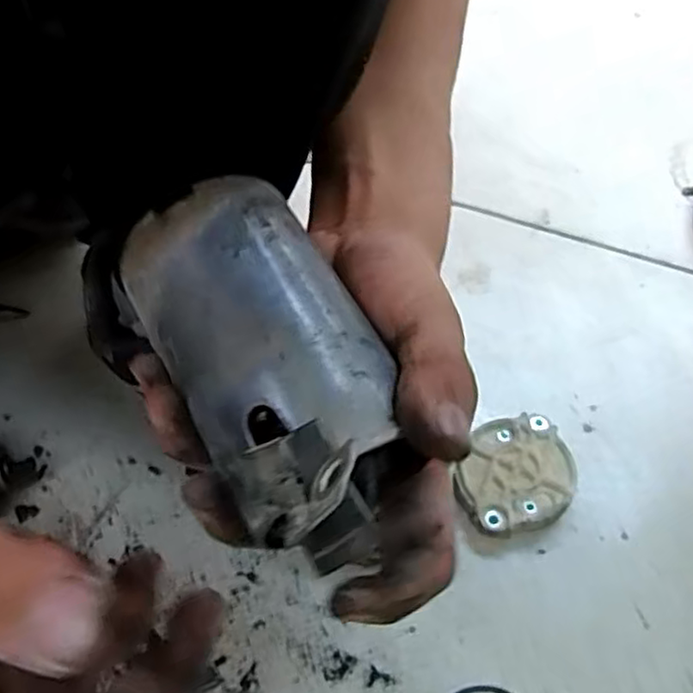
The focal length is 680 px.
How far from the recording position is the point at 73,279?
512mm

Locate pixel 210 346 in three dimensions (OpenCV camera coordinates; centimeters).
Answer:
(-4.0, 0.0, 19.7)

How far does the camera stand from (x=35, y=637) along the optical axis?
0.12m

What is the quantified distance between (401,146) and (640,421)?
26.4 cm

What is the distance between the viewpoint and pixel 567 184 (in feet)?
1.93

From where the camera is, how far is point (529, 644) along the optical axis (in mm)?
350

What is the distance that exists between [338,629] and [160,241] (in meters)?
0.24

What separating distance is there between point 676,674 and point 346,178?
11.61 inches

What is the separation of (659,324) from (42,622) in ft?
1.51

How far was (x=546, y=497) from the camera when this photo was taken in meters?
0.38

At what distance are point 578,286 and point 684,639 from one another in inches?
10.00

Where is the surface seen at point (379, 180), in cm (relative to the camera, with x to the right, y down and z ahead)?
(1.3, -6.5, 27.2)

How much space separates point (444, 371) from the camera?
0.602 ft

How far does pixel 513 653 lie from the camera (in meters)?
0.35

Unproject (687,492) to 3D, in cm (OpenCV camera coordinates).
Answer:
(20.1, 8.7, 40.4)

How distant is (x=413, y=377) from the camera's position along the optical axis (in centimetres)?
18.2

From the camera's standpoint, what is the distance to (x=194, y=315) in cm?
20.1
